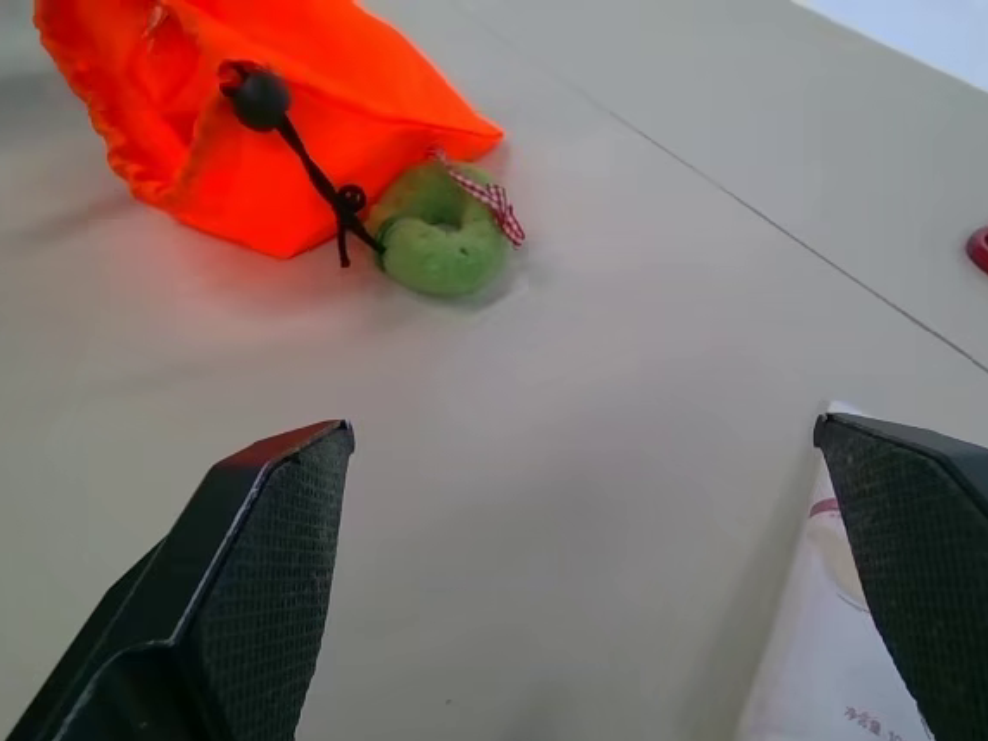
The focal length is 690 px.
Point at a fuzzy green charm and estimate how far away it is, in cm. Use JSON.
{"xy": [444, 240], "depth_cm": 26.0}
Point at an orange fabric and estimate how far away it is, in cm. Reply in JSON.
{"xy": [140, 61], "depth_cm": 24.8}
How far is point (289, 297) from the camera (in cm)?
25.8
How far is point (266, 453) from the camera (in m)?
0.08
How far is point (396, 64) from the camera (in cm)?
28.0
